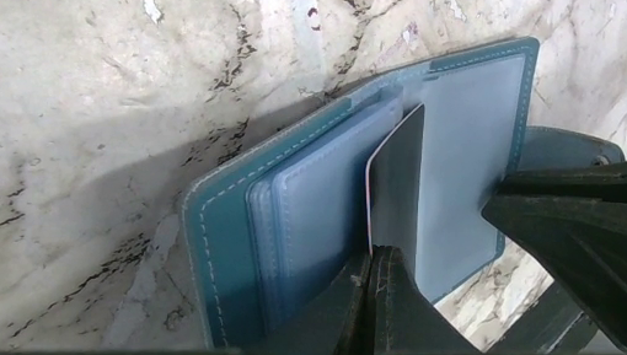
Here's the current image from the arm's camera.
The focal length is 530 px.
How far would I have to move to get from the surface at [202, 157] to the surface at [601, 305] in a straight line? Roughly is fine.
The distance from the surface at [202, 157] to the surface at [601, 305] is 16 centimeters.
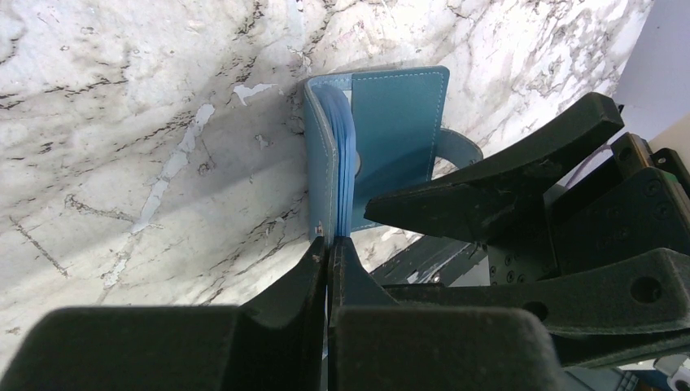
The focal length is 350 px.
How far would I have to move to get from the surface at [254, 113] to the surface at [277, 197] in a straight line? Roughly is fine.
The distance from the surface at [254, 113] to the surface at [277, 197] is 5 centimeters.
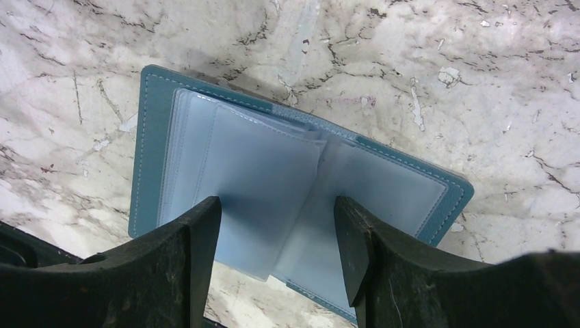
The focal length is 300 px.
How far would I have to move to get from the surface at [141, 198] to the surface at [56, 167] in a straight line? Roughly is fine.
The distance from the surface at [141, 198] to the surface at [56, 167] is 9 centimeters.
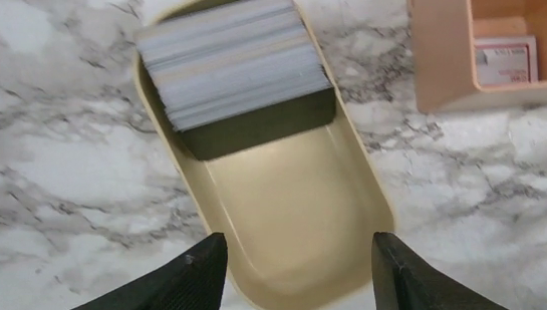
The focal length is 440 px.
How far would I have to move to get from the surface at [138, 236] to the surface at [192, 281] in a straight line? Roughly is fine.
The distance from the surface at [138, 236] to the surface at [192, 281] is 19 centimeters.
